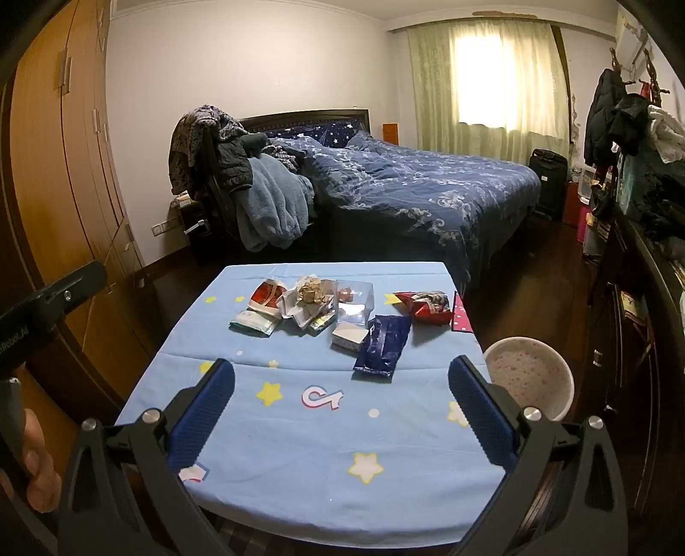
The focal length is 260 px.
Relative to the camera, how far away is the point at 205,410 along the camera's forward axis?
0.077m

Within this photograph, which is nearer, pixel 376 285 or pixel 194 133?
pixel 376 285

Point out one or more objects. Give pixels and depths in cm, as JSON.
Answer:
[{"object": "bin", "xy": [529, 379], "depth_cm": 47.7}, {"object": "table", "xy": [300, 449], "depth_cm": 26.6}]

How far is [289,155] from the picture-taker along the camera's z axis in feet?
3.549

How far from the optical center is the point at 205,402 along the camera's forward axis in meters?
0.078

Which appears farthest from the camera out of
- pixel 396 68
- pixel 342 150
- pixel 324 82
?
pixel 396 68

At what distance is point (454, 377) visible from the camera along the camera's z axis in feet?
0.331

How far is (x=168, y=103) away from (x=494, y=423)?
258.6 cm

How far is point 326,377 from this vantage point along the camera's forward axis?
1.170 ft

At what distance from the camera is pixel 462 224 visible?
736 mm

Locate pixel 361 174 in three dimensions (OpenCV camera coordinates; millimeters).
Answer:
(79, -483, 1084)

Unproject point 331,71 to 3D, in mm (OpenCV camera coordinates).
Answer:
(-136, -2426, 2275)

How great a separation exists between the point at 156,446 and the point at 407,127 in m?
4.002

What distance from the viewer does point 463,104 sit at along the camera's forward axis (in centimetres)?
247.4

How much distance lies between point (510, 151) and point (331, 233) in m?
2.726

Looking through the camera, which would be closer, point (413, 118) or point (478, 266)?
point (478, 266)

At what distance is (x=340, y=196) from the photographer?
39.25 inches

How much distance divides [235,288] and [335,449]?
0.442 metres
